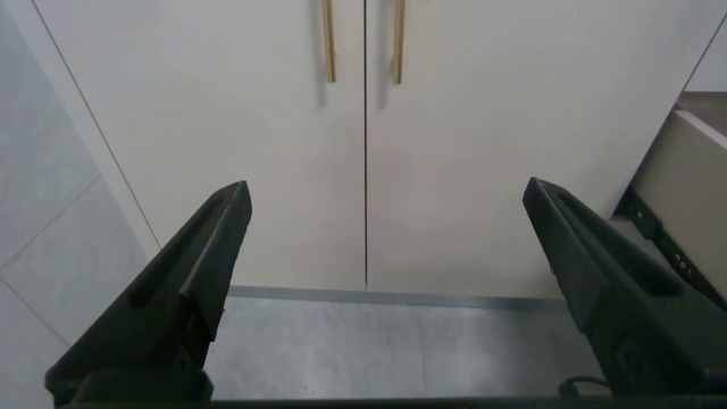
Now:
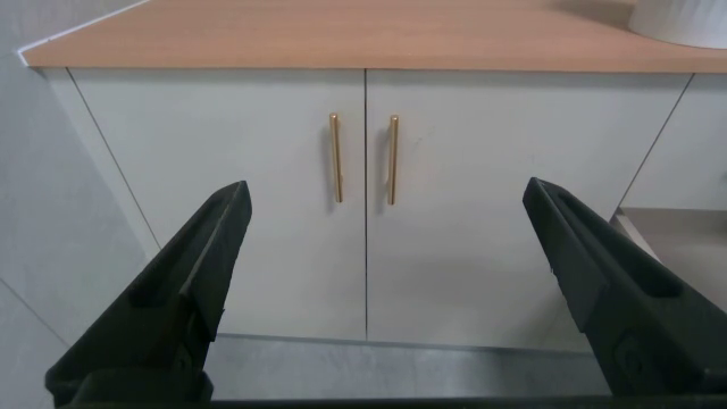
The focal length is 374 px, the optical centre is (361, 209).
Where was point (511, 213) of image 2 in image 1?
[545, 102]
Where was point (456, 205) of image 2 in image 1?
[476, 91]
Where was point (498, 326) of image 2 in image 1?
[519, 269]
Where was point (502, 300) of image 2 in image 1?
[527, 232]
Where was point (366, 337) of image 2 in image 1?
[367, 288]
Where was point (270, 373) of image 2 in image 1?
[257, 332]
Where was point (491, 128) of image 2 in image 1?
out of view
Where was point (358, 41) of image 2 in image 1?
out of view
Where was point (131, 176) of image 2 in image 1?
[72, 53]
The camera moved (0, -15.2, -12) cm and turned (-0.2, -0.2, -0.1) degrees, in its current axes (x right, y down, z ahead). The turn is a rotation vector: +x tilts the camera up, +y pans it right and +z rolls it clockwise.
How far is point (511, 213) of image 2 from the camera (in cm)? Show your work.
Match in image 1: (545, 102)
Lens distortion: small
Corrected for the turn = (545, 102) rotated by (0.2, 0.2, 0.1) degrees = (547, 101)
Parallax in y = 101 - 213 = -112 px
Pixels from centre = 101 - 209 = -108 px
Depth = (focal length × move down - pixels from centre × move ahead) / parallax = (374 × (-15.2) - (-108) × (-12)) / (-112) = (-5684.8 - 1296) / (-112) = -6980.8 / (-112) = 62.3 cm
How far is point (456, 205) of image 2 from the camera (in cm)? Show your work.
Match in image 1: (476, 91)
Lens distortion: small
Corrected for the turn = (476, 91) rotated by (0.2, 0.2, 0.1) degrees = (478, 90)
Parallax in y = 90 - 205 = -115 px
Pixels from centre = 90 - 209 = -119 px
Depth = (focal length × move down - pixels from centre × move ahead) / parallax = (374 × (-15.2) - (-119) × (-12)) / (-115) = (-5684.8 - 1428) / (-115) = -7112.8 / (-115) = 61.9 cm
